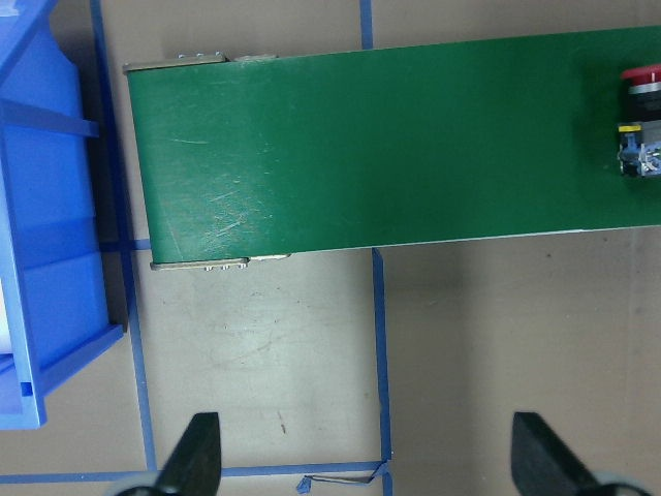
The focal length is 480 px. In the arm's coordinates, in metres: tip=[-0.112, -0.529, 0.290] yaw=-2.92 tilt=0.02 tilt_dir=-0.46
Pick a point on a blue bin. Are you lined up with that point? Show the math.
Blue bin: pixel (56, 330)
Where the gripper would land: (354, 279)
Gap right in the image ≈ -0.236 m
Gap up in the image ≈ -0.023 m
Image right, in the arm's axes = (cos(yaw), sin(yaw)) = (cos(-2.92), sin(-2.92)) = (-0.976, -0.220)
Image up, in the arm's axes = (-sin(yaw), cos(yaw)) = (0.220, -0.976)
Move = gap right · image right + gap up · image up = -0.236 · (-0.976, -0.220) + (-0.023) · (0.220, -0.976) = (0.225, 0.074) m
Goal = tip + move = (-0.112, -0.529) + (0.225, 0.074) = (0.113, -0.455) m
Length of the move = √(0.225² + 0.074²) = 0.237 m
Lined up (within 0.02 m)? 0.237 ≥ 0.02, so no
